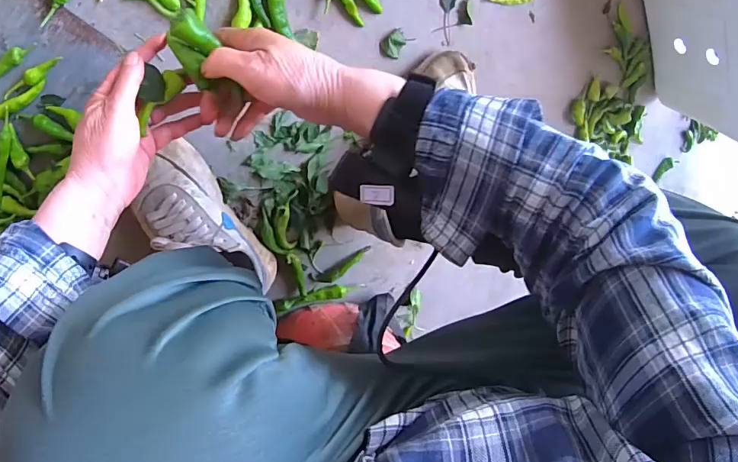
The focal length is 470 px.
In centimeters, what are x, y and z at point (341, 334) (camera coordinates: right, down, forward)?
(-3.2, 13.2, 59.6)

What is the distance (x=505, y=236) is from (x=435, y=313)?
0.444 meters

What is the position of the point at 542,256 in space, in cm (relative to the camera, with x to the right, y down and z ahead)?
(11.7, 1.8, 29.8)

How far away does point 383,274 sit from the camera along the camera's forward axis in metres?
0.673

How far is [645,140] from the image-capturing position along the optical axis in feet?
2.606

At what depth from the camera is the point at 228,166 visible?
510 mm

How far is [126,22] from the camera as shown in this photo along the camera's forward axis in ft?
1.284

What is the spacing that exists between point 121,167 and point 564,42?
617mm

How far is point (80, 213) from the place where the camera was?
277 millimetres

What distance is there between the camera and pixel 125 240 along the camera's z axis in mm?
482

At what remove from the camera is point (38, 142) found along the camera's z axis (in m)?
0.402

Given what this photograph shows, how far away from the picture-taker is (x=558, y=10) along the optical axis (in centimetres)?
58.5

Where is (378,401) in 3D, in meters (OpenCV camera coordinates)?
(0.011, 0.112, 0.299)

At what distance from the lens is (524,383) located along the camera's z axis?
322 mm
